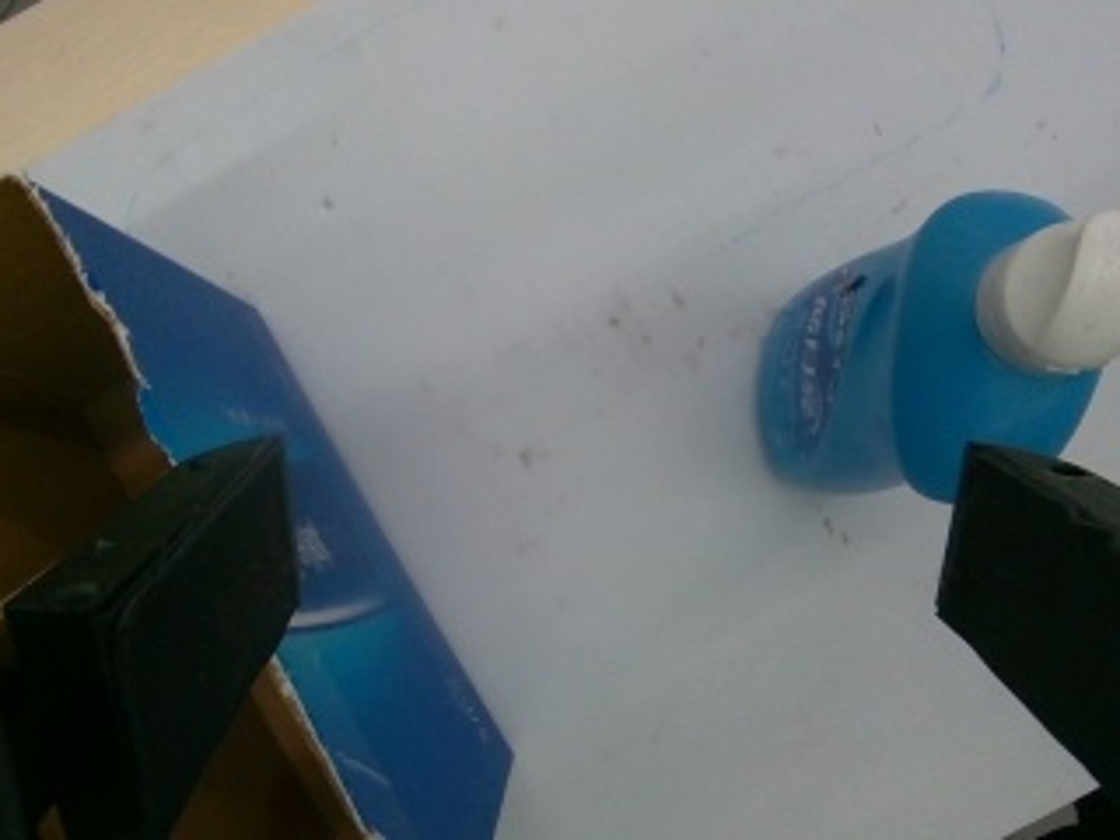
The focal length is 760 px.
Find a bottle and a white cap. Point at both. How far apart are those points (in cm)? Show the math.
Bottle: at (943, 348), depth ≈ 18.9 cm
White cap: at (1062, 292), depth ≈ 16.2 cm
Gap across the image ≈ 1.5 cm
Depth gap = 18.9 − 16.2 = 2.7 cm
Total distance = √(gap across the image² + depth gap²) = √(1.5² + 2.7²) = 3.1 cm
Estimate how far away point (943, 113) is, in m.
0.359
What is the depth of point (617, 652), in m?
0.354
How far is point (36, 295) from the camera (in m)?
0.261
